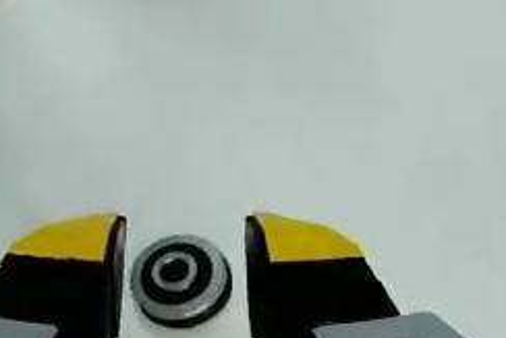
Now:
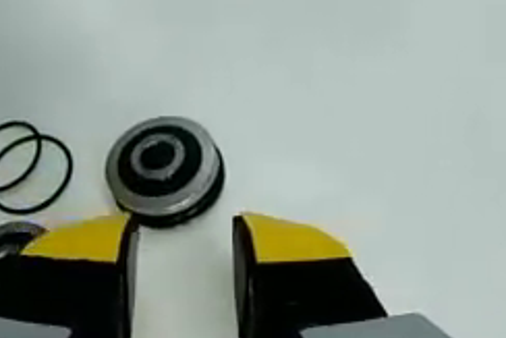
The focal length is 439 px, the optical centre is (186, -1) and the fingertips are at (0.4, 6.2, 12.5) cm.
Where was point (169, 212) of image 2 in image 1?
[185, 317]
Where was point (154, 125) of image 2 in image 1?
[170, 243]
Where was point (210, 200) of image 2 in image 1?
[221, 302]
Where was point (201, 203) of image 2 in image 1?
[214, 307]
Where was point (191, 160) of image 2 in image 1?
[203, 273]
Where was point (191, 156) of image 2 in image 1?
[203, 270]
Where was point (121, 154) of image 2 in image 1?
[143, 268]
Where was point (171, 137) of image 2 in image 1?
[185, 255]
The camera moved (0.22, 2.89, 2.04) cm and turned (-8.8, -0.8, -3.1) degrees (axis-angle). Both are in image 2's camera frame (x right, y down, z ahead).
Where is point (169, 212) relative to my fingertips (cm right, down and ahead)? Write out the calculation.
In image 1: (185, 317)
Lens distortion: too large to triangulate
Depth: about 13.5 cm
Right of the camera: about -0.6 cm
Down from the camera: about 7.1 cm
Offset = (right, down, depth) - fingertips = (-0.6, 7.1, 13.5) - (0.4, 6.2, 12.5) = (-1.0, 0.9, 1.0) cm
If I closed now, would that point be between the fingertips? maybe
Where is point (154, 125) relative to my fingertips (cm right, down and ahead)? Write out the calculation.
In image 1: (170, 243)
Lens distortion: too large to triangulate
Depth: about 16.3 cm
Right of the camera = (x - centre x) * depth / focal length = (154 - 186) * 16.3 / 439 = -1.2 cm
Down from the camera = (y - centre y) * depth / focal length = (125 - (-1)) * 16.3 / 439 = 4.7 cm
Offset = (right, down, depth) - fingertips = (-1.2, 4.7, 16.3) - (0.4, 6.2, 12.5) = (-1.6, -1.5, 3.8) cm
If I closed now, would that point be between the fingertips? no
